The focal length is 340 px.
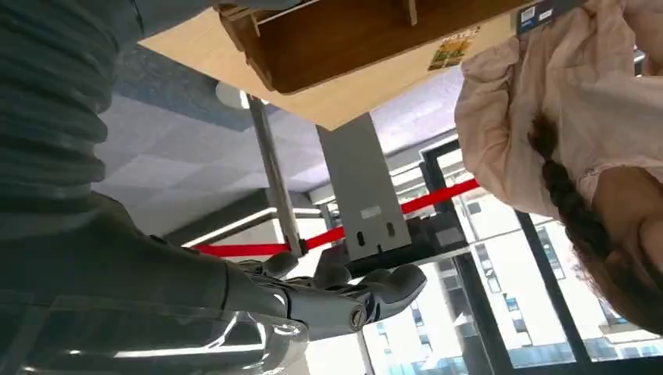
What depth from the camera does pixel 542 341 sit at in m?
3.191

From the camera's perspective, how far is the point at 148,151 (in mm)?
2244

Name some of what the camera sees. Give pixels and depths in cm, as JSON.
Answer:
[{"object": "box", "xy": [352, 35], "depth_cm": 21.4}]

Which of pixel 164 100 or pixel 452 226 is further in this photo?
pixel 164 100

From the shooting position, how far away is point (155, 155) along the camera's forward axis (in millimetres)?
2332

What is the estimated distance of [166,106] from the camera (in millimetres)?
1845

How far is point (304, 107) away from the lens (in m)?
0.529

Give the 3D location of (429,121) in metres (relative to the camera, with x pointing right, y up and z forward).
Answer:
(0.926, 0.652, 3.190)

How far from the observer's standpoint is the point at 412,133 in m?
3.375

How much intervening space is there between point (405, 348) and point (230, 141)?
2.705 m

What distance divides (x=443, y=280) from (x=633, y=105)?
310.4cm

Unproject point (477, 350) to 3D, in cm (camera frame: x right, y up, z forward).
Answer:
(144.2, -158.4, 332.0)

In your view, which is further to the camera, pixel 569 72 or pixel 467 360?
pixel 467 360

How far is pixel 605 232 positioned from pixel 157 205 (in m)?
3.466

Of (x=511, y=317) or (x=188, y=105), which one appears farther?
(x=511, y=317)

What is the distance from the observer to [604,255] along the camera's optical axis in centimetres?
62.1

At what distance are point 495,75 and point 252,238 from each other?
124.60 inches

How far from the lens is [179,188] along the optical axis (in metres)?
3.044
